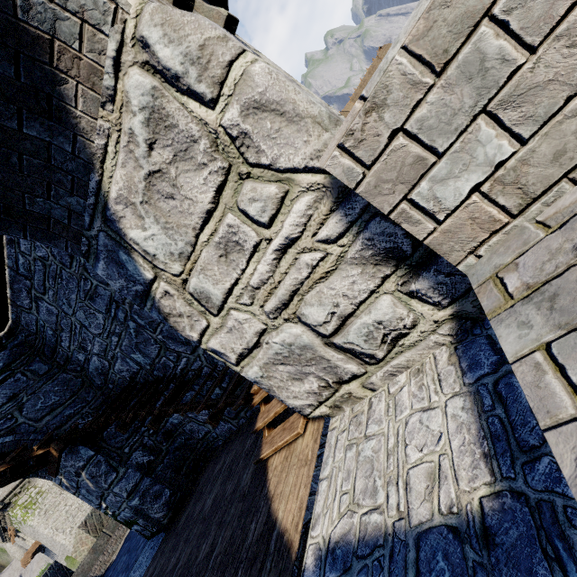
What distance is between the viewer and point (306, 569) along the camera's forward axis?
1975 mm

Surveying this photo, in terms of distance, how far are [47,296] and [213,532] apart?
5.58 m

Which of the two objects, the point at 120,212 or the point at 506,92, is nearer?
the point at 506,92

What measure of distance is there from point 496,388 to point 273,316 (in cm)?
157

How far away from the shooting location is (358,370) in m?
2.48

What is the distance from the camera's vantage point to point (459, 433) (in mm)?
1586

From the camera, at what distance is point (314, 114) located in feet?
5.49

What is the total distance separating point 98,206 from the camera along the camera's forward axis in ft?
7.88

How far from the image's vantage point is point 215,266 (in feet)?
7.76

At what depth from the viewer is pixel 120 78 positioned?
1.83 meters

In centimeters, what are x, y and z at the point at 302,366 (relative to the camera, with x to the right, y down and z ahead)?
(13, 72, 266)

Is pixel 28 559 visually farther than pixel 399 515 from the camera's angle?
Yes

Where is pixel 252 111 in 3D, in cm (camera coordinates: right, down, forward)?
(-21, -105, 171)

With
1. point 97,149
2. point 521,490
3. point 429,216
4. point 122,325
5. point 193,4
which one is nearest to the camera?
point 521,490

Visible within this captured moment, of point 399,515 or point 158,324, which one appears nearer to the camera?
point 399,515

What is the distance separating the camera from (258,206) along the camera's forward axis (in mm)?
1997

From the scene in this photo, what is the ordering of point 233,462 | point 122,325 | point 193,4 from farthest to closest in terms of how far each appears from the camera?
point 122,325 > point 233,462 > point 193,4

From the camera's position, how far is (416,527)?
57.8 inches

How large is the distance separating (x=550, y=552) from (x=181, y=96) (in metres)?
2.73

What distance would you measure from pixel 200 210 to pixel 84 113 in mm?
1000

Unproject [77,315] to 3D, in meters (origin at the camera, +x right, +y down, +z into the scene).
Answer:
(-4.47, 0.58, 6.12)

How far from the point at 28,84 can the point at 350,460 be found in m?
3.50

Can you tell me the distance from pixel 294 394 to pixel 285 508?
1.00m
